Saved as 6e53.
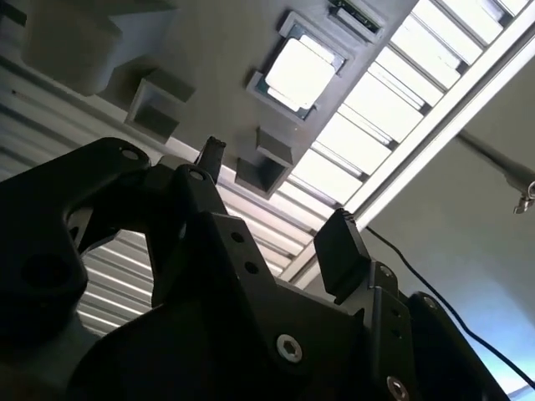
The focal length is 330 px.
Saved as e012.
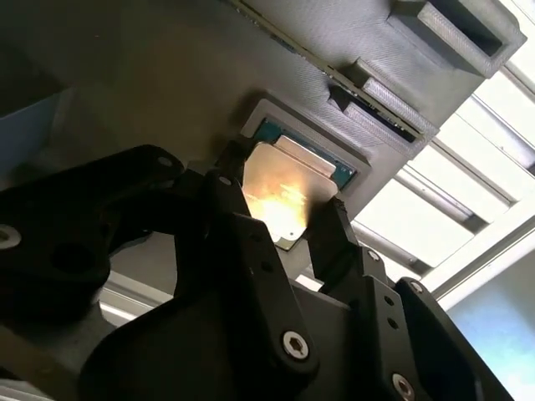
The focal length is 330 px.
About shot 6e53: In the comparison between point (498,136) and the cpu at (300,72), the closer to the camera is the cpu at (300,72).
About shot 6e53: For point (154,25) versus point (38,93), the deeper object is point (38,93).
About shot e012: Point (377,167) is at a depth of fifteen centimetres.
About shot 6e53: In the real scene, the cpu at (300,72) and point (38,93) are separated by twenty-two centimetres, point to point.
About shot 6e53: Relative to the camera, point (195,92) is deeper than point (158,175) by sixteen centimetres.
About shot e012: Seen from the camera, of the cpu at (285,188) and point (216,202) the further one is the cpu at (285,188).
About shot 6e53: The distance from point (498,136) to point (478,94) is thirty centimetres.
